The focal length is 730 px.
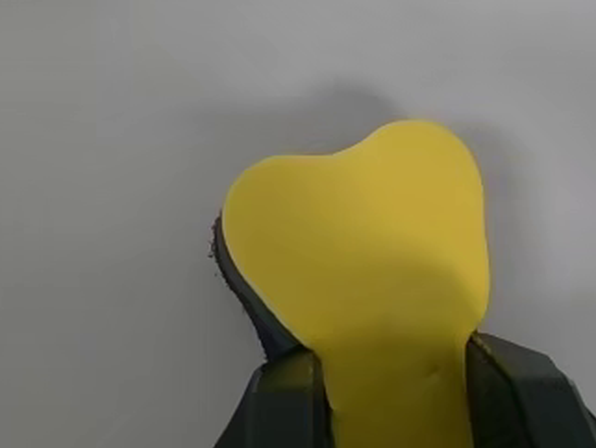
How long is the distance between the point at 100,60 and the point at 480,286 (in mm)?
68

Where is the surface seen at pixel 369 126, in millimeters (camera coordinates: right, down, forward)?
(12, -16, 122)

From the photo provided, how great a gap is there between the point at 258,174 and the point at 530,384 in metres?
0.044

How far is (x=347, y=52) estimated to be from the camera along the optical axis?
4.85 inches

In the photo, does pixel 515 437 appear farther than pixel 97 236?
No

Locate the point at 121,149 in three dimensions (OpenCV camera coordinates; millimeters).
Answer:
(-27, -11, 117)

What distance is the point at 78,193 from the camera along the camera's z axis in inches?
4.56

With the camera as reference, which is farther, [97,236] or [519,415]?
[97,236]

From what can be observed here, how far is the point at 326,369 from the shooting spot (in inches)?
3.60

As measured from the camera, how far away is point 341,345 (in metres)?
0.092

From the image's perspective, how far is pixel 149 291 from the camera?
115 mm

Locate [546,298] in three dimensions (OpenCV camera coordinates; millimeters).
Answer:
(42, 13, 122)

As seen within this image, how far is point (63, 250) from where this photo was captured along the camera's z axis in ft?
0.377

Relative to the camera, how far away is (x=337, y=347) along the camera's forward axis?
0.092 metres

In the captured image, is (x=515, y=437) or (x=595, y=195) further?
(x=595, y=195)

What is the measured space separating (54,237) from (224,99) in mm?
34

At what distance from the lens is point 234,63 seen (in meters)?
0.120

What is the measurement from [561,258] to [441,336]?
4.0 centimetres

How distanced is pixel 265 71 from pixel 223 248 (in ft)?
0.115

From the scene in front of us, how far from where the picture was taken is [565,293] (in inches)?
4.82

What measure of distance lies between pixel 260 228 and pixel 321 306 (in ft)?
0.041
